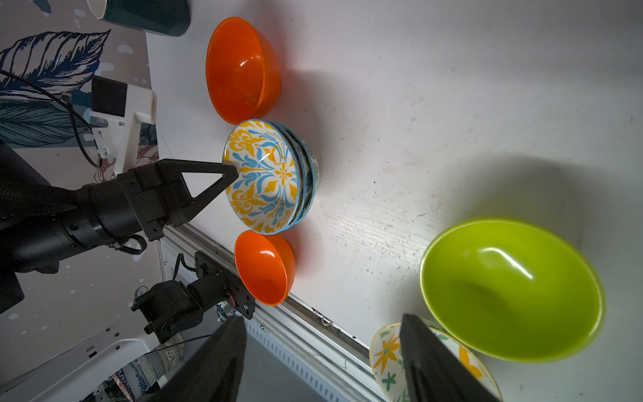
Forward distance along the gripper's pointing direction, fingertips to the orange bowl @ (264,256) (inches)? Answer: Looks like 9.1 inches.
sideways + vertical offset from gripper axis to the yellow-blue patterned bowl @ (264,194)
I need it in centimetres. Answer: Shift 7.6 centimetres to the left and 3.8 centimetres down.
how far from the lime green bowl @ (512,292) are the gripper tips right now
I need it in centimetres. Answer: I'd put it at 20.5 centimetres.
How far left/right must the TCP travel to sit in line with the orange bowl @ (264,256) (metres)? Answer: Around 0.097 metres to the left.
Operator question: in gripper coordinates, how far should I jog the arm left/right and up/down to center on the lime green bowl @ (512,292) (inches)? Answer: The in-plane displacement from the gripper axis to the lime green bowl @ (512,292) amounts to 6.7 inches to the right and 2.9 inches down.
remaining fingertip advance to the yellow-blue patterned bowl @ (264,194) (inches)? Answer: It's 7.9 inches.
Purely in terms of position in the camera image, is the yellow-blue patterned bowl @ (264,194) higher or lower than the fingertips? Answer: The yellow-blue patterned bowl @ (264,194) is higher in the camera image.
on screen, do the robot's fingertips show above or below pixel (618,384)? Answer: The robot's fingertips appear above pixel (618,384) in the photo.
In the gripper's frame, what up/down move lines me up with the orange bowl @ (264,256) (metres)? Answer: The up/down offset of the orange bowl @ (264,256) from the tool axis, in the gripper frame, is 0.157 metres down.
